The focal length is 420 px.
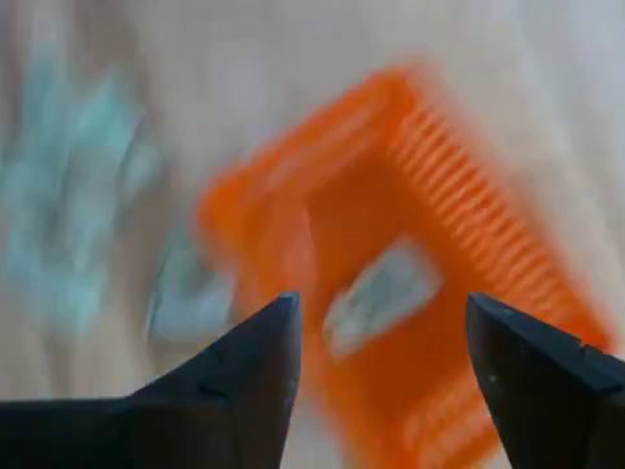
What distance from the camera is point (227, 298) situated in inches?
8.66

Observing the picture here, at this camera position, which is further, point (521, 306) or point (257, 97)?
point (257, 97)

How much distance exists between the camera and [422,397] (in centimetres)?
20.9

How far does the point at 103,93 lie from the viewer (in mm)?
237

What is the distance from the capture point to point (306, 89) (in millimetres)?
235

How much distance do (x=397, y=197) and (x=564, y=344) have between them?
156 millimetres

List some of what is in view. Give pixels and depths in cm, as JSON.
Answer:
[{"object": "bin", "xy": [447, 222], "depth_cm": 21.9}]

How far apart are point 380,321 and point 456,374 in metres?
0.047

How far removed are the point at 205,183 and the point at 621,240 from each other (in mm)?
229

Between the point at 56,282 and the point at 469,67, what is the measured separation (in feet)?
0.816

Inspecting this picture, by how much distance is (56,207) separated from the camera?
22.7 centimetres

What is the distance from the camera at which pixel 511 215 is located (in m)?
0.209

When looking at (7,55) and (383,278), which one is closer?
(383,278)

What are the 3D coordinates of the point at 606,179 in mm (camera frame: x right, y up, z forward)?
(164, 31, 223)

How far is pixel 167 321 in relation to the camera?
0.726 feet

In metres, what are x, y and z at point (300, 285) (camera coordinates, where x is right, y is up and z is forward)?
(-0.006, -0.026, 0.219)

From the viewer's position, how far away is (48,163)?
0.754ft
